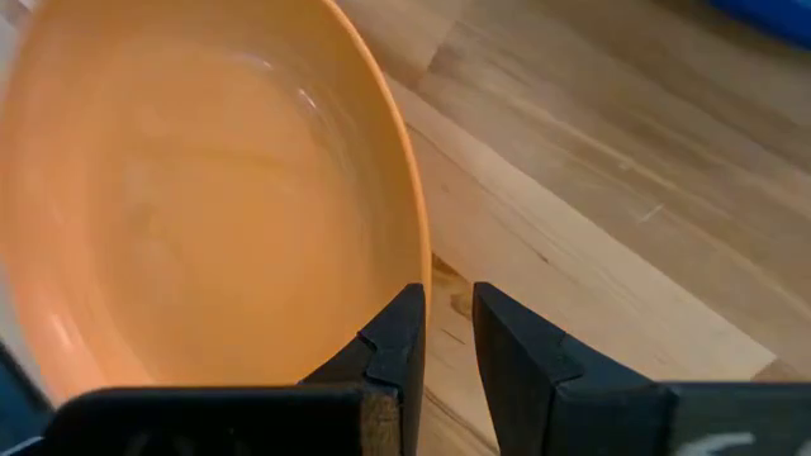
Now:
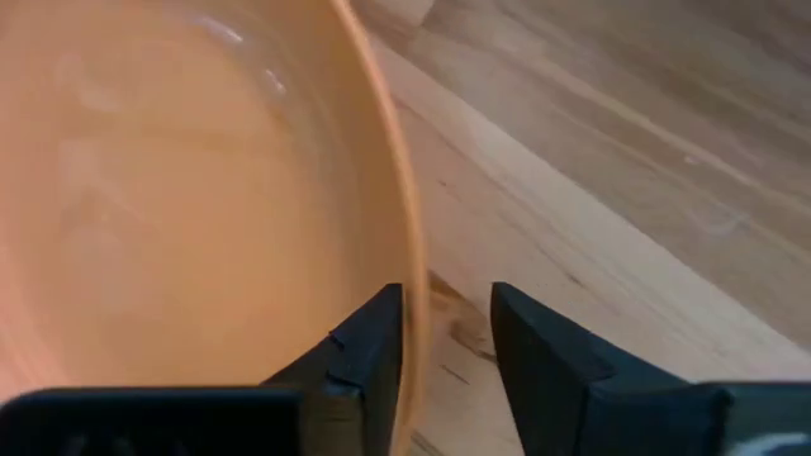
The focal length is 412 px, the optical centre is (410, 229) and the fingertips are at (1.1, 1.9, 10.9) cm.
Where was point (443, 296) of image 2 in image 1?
[443, 274]
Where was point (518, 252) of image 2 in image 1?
[501, 239]
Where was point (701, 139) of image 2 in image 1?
[630, 152]
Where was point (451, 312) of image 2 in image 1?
[450, 287]
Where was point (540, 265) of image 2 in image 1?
[517, 248]
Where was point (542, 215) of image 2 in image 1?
[519, 211]
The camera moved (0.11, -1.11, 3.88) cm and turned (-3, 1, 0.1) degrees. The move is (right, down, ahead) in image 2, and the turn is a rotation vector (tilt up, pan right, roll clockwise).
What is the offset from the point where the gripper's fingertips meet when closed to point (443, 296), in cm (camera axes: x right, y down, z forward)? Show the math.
Same point in image 1: (443, 274)
Lens distortion: small
Without the rotation = (443, 274) rotated by (3, -1, -0.1) degrees = (436, 252)
Parallax in y = 252 − 296 = -44 px
Pixels from centre = 252 − 229 = 23 px
Depth = (focal length × move down − pixels from centre × move ahead) / parallax = (412 × (-1.11) − 23 × 3.88) / (-44) = (-457.32 − 89.24) / (-44) = -546.56 / (-44) = 12.4 cm
Right of the camera = (x − centre x) × depth / focal length = (443 − 410) × 12.4 / 412 = 1.0 cm
Down from the camera = (y − centre y) × depth / focal length = (296 − 229) × 12.4 / 412 = 2.0 cm
From the fingertips = (right, down, depth) − fingertips = (1.0, 2.0, 12.4) − (1.1, 1.9, 10.9) = (-0.1, 0.1, 1.5) cm
If I closed now, would that point be between the fingertips? maybe
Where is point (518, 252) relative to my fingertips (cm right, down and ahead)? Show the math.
Same point in image 1: (501, 239)
Lens distortion: small
Without the rotation = (501, 239) rotated by (3, -1, -0.1) degrees = (493, 217)
Parallax in y = 217 − 252 = -35 px
Pixels from centre = 217 − 229 = -12 px
Depth = (focal length × move down − pixels from centre × move ahead) / parallax = (412 × (-1.11) − (-12) × 3.88) / (-35) = (-457.32 − (-46.56)) / (-35) = -410.76 / (-35) = 11.7 cm
Right of the camera = (x − centre x) × depth / focal length = (518 − 410) × 11.7 / 412 = 3.1 cm
Down from the camera = (y − centre y) × depth / focal length = (252 − 229) × 11.7 / 412 = 0.7 cm
From the fingertips = (right, down, depth) − fingertips = (3.1, 0.7, 11.7) − (1.1, 1.9, 10.9) = (2.0, -1.2, 0.8) cm
If I closed now, would that point be between the fingertips? maybe
